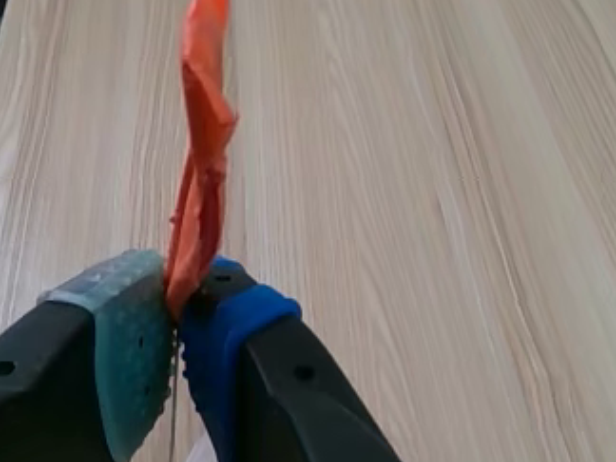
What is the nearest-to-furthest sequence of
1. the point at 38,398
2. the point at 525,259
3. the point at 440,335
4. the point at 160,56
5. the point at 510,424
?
1. the point at 38,398
2. the point at 510,424
3. the point at 440,335
4. the point at 525,259
5. the point at 160,56

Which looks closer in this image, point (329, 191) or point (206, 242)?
point (206, 242)

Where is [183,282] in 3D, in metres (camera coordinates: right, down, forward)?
(-0.019, 0.008, 0.112)

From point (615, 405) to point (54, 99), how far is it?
0.457 meters

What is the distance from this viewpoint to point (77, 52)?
623 millimetres

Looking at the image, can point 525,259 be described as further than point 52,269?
Yes

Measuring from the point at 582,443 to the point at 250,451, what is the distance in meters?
0.385

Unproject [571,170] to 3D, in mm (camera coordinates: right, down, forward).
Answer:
(196, -45, 576)

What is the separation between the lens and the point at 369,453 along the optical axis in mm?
75

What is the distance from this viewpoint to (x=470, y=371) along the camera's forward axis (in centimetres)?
45.7

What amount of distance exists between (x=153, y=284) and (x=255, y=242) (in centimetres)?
39.4

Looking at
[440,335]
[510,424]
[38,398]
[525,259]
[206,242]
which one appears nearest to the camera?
[38,398]

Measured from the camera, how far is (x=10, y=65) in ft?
1.988

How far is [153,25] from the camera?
0.654 metres

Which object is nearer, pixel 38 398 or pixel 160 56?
pixel 38 398

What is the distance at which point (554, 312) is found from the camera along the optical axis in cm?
49.1

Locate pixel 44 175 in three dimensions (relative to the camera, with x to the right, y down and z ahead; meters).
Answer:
(-0.192, -0.040, 0.531)

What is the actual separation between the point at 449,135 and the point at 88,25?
12.79 inches

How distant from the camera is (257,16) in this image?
0.672 m

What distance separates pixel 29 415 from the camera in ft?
0.266

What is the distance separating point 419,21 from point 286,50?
13.0 centimetres

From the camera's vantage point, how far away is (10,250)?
486 mm

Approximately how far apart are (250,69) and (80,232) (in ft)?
0.697
